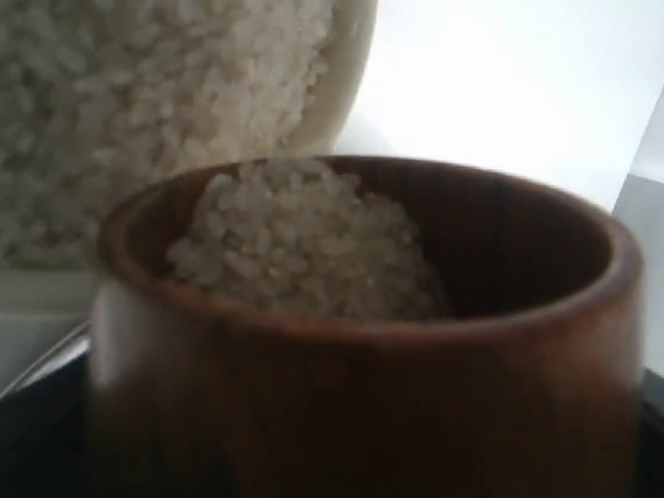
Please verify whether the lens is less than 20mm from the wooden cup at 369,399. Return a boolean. false
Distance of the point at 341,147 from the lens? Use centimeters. approximately 22.0cm
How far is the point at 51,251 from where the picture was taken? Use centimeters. approximately 11.6cm
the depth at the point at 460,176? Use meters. approximately 0.113m
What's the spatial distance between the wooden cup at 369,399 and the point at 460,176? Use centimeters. approximately 6.7cm
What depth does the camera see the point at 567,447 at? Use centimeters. approximately 6.4cm
